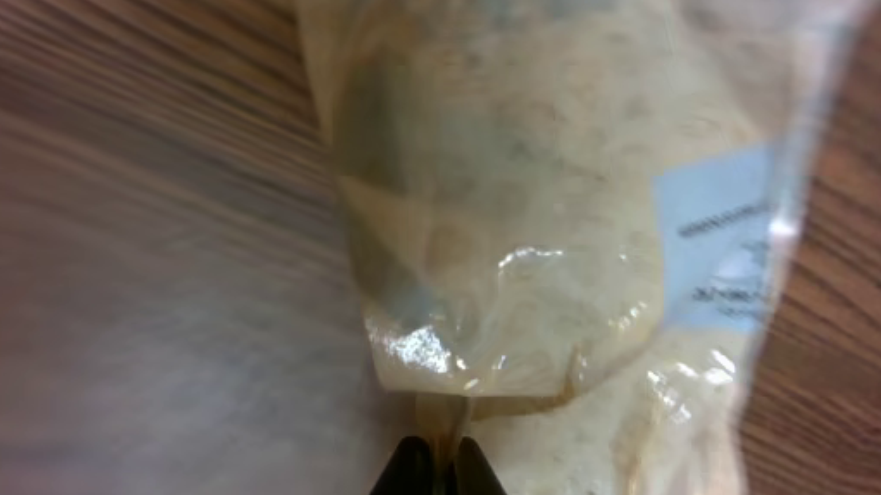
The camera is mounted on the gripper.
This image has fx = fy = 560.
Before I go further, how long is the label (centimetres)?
5
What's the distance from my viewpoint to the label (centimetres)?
15
